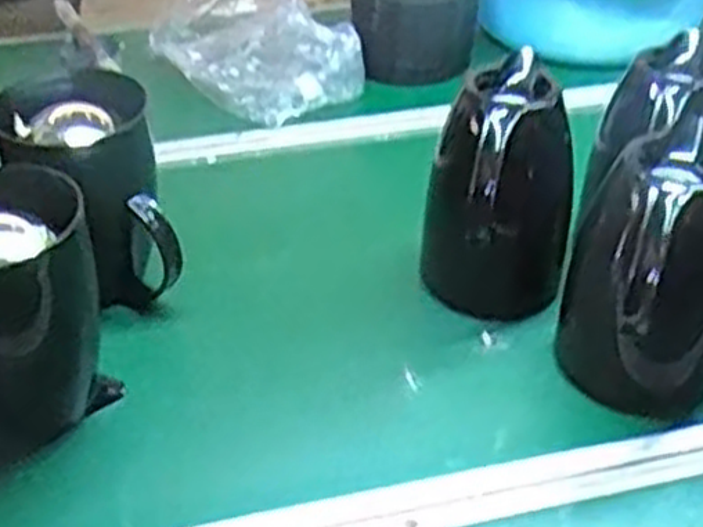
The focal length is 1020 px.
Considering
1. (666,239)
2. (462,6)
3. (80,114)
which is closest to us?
(666,239)

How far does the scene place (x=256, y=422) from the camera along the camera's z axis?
0.822 metres

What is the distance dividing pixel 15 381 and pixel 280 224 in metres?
0.338

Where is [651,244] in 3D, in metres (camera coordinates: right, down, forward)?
(0.208, -0.013, 0.711)

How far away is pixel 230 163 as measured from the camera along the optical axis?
1134mm

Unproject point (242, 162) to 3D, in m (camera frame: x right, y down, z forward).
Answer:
(-0.123, -0.114, 1.143)

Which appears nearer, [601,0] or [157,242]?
[157,242]

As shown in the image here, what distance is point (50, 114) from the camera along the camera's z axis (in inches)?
33.51

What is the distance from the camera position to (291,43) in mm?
1233

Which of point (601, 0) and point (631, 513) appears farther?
point (601, 0)

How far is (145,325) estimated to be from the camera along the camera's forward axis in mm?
891

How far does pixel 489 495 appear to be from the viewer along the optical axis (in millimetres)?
744

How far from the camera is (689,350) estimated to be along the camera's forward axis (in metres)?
0.802

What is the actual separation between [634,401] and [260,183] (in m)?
0.480

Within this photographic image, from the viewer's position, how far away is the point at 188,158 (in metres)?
1.114

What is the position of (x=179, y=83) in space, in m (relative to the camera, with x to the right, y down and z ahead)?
(-0.212, -0.222, 1.247)

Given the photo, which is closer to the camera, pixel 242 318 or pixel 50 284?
pixel 50 284

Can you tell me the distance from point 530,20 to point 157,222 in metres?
0.684

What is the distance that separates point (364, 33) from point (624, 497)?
28.53 inches

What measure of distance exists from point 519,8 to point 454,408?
687mm

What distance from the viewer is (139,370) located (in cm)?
85.5

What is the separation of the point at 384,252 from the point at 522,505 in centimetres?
31.6

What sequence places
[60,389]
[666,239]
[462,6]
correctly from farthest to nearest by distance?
[462,6]
[60,389]
[666,239]
